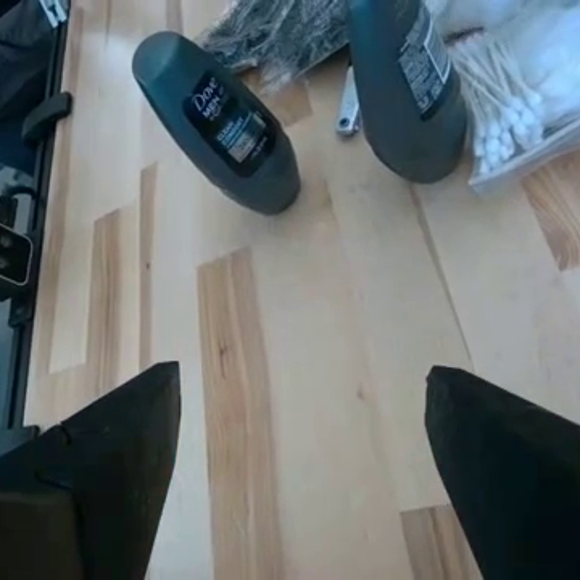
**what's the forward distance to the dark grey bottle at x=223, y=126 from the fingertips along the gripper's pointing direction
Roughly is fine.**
6 inches ahead.

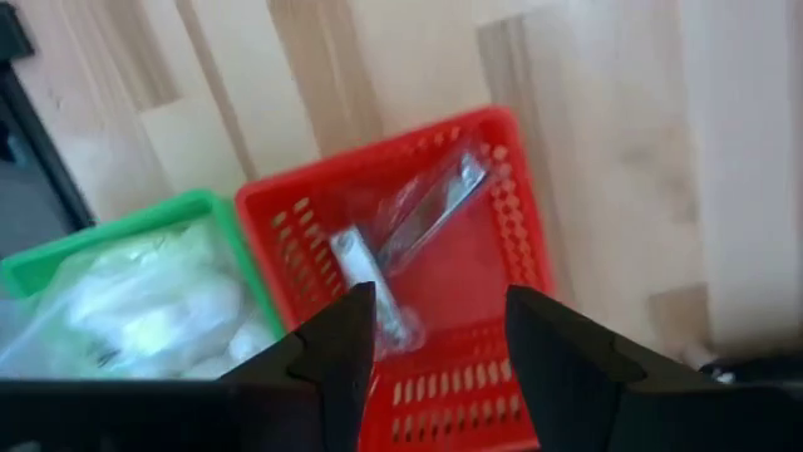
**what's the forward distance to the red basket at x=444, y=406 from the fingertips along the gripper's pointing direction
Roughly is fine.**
3 inches ahead.

